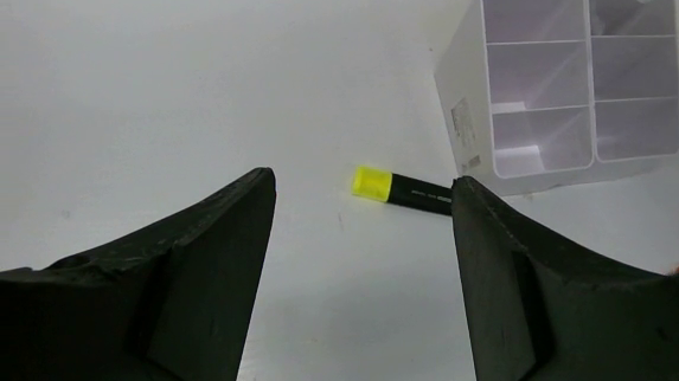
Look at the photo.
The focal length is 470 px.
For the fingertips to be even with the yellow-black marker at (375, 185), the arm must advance 13.8 cm.
